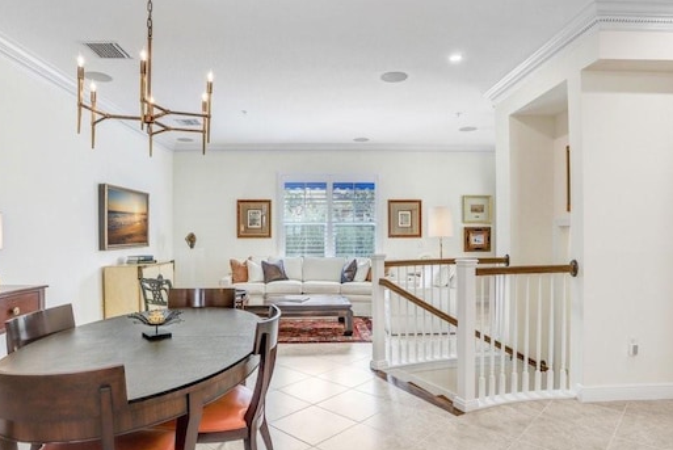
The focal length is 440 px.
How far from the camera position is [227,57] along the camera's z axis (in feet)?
12.4

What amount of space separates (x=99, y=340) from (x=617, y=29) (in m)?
3.67

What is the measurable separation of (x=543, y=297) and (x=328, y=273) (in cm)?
352

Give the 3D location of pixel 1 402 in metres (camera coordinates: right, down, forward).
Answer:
(-0.92, 0.49, 1.21)

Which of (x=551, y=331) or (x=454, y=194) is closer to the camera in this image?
(x=551, y=331)

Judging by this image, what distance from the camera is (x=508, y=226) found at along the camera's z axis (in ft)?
14.3

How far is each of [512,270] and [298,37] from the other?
2.38 metres

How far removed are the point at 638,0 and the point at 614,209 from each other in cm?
139

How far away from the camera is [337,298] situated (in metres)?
5.68

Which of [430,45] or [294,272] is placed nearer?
[430,45]

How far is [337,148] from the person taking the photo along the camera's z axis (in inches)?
300

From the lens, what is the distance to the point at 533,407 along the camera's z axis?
2974mm

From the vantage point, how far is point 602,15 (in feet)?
9.68

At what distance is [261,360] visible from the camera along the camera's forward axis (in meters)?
1.89

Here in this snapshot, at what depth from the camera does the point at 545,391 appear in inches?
125

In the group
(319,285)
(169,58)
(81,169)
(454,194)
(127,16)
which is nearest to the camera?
(127,16)

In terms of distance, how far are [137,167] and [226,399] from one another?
4932 mm

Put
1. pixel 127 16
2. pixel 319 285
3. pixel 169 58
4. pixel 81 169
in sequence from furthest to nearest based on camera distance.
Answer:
1. pixel 319 285
2. pixel 81 169
3. pixel 169 58
4. pixel 127 16

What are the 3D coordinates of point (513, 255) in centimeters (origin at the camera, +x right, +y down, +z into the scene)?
(175, 30, 426)

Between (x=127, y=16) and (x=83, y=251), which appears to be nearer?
(x=127, y=16)

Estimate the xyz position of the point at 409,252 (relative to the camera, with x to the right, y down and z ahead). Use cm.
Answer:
(129, 49, 763)

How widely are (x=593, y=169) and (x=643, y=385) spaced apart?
159cm

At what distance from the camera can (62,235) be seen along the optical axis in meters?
4.30
